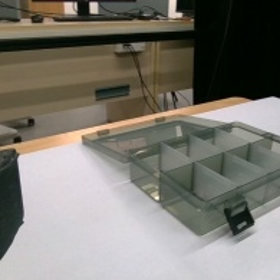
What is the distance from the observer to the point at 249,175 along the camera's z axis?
1.133 feet

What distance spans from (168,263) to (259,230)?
0.332 ft

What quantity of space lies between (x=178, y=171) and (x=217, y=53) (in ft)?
3.756

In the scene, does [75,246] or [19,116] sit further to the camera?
[19,116]

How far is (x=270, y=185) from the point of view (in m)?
0.331

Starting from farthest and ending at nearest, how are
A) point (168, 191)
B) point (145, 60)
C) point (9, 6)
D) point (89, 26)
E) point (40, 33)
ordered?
1. point (9, 6)
2. point (145, 60)
3. point (89, 26)
4. point (40, 33)
5. point (168, 191)

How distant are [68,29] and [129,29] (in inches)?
10.75

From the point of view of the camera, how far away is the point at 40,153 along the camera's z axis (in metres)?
0.455

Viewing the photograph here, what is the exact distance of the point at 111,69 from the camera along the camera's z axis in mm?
1580

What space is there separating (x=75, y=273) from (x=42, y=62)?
129.4 centimetres

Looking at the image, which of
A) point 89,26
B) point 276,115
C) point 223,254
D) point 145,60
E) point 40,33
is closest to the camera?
point 223,254

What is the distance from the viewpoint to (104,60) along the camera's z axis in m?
1.545

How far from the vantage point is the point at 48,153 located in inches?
17.96

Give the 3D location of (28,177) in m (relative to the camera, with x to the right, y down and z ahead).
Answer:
(-0.142, 0.047, 0.393)

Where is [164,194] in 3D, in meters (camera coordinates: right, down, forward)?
(0.025, 0.056, 0.322)

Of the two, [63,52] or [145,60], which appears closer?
[63,52]

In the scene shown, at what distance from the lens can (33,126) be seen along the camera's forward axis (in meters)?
2.122

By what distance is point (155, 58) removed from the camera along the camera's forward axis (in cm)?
164.0

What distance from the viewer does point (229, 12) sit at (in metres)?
1.255

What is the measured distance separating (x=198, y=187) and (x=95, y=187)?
12.2cm

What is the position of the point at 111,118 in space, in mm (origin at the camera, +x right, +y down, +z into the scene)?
(-206, -154, 2239)

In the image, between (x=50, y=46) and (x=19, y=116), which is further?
(x=19, y=116)

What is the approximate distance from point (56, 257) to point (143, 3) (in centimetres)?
236.1
